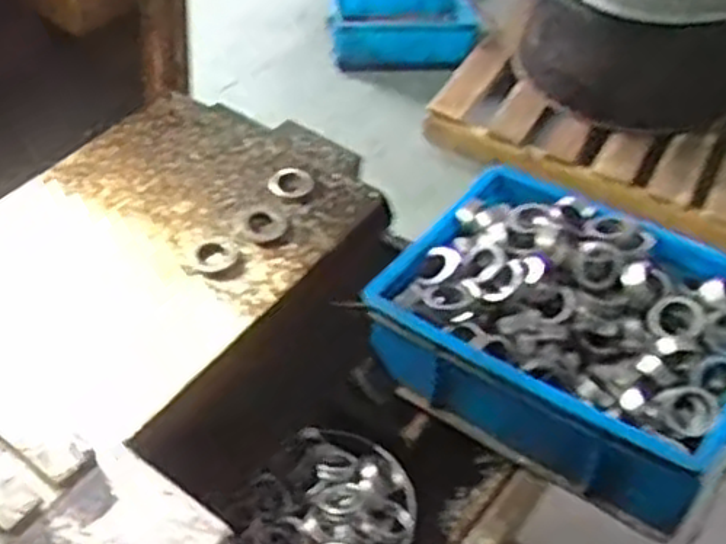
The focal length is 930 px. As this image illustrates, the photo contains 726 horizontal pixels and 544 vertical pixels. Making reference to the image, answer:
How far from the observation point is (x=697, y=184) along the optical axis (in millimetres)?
2161

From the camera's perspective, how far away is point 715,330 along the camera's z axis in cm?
91.6

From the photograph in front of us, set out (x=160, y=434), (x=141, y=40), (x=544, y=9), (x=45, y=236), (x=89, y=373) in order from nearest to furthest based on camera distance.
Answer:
1. (x=89, y=373)
2. (x=45, y=236)
3. (x=160, y=434)
4. (x=141, y=40)
5. (x=544, y=9)

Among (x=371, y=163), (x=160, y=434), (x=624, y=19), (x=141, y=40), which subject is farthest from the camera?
(x=371, y=163)

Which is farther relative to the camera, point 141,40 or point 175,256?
point 141,40

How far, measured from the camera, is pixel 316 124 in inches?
107.29

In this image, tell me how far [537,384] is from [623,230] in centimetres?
20.9

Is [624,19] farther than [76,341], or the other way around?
[624,19]

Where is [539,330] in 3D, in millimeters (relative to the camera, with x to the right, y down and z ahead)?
(167, 57, 930)

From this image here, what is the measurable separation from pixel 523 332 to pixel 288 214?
10.55 inches

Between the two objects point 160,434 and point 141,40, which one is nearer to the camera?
point 160,434

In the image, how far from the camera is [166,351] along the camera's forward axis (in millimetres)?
874

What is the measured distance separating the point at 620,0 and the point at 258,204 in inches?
50.53

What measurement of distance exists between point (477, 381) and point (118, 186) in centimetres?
43.4

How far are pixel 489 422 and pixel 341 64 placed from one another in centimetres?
186.3

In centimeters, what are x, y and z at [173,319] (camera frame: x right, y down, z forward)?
(-18.5, 4.6, 89.2)

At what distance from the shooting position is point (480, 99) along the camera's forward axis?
2468 millimetres

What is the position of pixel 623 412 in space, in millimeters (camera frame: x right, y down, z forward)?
(231, 126, 875)

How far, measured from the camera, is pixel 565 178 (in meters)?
2.230

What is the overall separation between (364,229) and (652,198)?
1380mm

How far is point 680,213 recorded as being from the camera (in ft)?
7.353

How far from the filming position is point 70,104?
129.2 centimetres

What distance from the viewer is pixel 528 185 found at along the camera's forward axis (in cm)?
105.4
